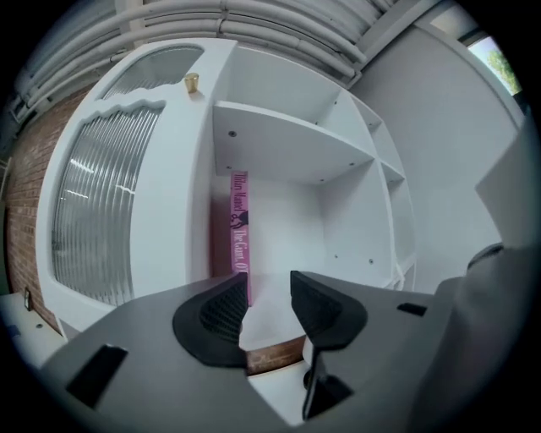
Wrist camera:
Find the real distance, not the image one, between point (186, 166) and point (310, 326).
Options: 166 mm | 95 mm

166 mm

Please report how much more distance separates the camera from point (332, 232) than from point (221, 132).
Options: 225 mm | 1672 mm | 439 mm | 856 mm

225 mm

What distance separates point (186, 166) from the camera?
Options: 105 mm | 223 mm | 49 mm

105 mm

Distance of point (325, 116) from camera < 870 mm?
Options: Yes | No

Yes

